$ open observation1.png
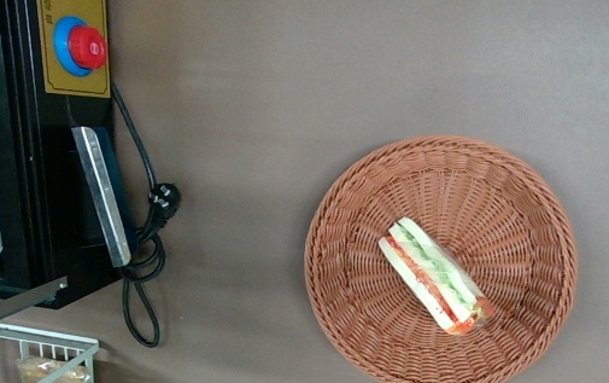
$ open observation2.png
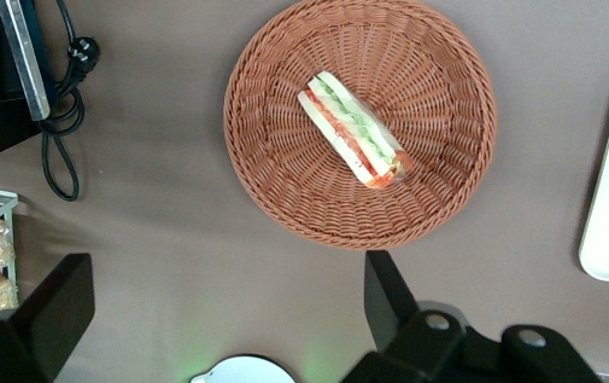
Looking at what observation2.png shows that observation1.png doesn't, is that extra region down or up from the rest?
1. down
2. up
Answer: 1. down
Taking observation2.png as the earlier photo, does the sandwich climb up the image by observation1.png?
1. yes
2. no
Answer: 2. no
